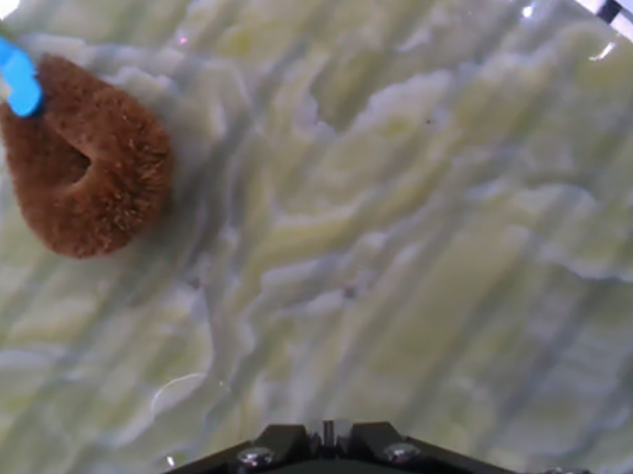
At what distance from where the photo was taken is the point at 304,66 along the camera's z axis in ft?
1.299

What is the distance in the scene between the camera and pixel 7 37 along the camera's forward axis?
41.0 centimetres

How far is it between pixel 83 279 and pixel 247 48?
15.0cm

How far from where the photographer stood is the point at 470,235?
15.40 inches

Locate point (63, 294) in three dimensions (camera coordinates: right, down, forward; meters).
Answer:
(-0.134, 0.030, 0.412)

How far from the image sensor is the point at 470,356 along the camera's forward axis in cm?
39.3

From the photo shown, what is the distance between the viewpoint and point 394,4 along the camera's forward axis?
39.1cm

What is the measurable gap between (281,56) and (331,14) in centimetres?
3.4

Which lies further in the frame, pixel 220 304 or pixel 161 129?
pixel 220 304

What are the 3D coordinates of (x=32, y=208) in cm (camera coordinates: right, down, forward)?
(-13.4, -1.4, 36.7)

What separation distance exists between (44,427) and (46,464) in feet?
0.065

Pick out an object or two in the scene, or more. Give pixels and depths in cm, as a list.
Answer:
- bristles (88, 164): 36.8 cm

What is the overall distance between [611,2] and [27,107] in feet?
0.962

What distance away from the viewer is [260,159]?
400mm

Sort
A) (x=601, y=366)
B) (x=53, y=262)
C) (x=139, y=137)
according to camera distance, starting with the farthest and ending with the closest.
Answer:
1. (x=53, y=262)
2. (x=601, y=366)
3. (x=139, y=137)

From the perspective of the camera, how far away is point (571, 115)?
384 mm

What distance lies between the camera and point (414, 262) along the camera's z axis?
394 mm

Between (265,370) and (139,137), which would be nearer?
(139,137)
